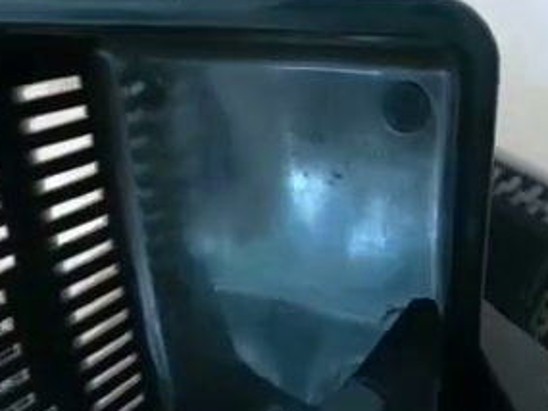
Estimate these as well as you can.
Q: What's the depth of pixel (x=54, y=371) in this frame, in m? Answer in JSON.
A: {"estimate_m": 0.161}
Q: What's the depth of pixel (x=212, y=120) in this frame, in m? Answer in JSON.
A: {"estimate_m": 0.154}
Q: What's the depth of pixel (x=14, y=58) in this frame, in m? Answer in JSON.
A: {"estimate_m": 0.145}
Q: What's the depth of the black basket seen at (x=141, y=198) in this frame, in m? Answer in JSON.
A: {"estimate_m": 0.170}
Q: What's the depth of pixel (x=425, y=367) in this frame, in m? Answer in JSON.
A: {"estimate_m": 0.074}
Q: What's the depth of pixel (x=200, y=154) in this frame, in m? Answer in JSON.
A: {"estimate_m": 0.159}
